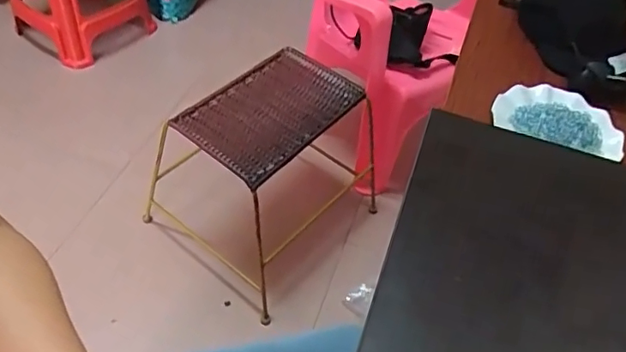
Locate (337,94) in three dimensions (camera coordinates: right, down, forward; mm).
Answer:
(49, -162, 1070)

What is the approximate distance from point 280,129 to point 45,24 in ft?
2.92

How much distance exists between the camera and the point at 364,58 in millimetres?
1157

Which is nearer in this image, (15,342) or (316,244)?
(15,342)

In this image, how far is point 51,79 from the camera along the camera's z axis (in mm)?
1757

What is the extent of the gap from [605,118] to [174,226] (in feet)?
2.80

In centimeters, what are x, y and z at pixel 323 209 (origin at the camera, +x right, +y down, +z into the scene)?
(2.6, 8.1, 128.9)

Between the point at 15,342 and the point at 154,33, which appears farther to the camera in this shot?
the point at 154,33

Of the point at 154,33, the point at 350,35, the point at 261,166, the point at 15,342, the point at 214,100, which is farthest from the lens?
the point at 154,33

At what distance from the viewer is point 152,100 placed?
1700 millimetres

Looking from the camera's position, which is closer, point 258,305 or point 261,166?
point 261,166

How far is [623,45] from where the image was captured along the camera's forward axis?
0.86m

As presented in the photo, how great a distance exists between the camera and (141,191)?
68.19 inches

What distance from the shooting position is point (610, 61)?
2.826ft

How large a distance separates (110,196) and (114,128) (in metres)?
0.22

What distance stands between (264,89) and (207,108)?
0.12 meters

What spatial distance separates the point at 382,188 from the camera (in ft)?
4.54

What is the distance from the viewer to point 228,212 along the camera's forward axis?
140.8 cm

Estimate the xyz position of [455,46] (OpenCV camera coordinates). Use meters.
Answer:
(0.333, -0.301, 1.251)

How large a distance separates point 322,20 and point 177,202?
2.014ft

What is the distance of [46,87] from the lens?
1.77 metres

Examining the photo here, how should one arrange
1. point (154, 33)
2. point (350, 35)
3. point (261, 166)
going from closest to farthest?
point (261, 166), point (350, 35), point (154, 33)

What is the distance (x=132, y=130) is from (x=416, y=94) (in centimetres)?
99.3
